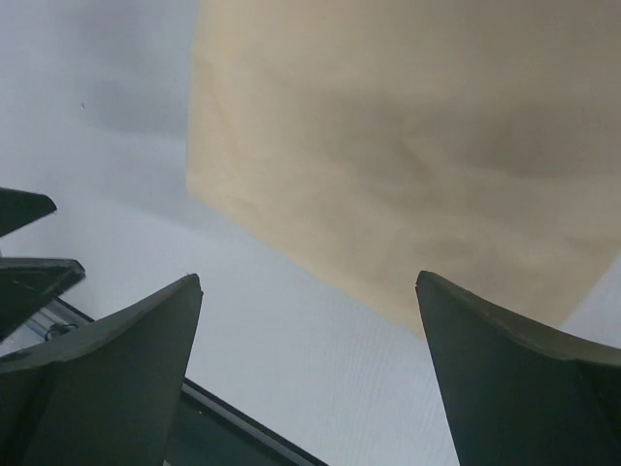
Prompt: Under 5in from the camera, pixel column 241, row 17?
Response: Nope

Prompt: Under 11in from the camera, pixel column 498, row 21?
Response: Yep

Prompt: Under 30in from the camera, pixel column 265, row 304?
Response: Yep

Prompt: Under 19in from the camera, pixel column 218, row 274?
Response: Yep

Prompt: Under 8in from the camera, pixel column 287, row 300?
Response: Nope

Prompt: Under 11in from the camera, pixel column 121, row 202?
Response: Nope

